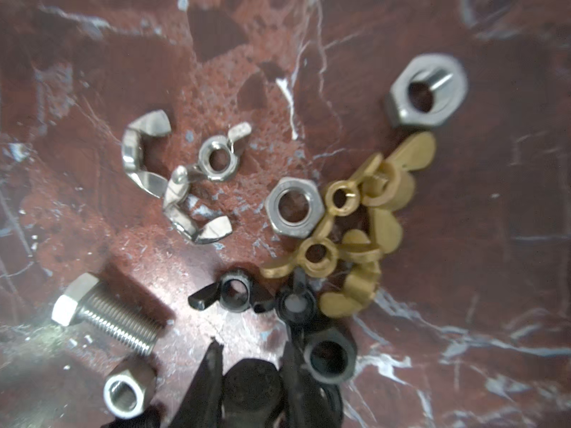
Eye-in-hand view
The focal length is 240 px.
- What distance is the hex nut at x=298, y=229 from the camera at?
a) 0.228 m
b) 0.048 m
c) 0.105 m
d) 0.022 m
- c
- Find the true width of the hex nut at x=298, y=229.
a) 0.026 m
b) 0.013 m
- a
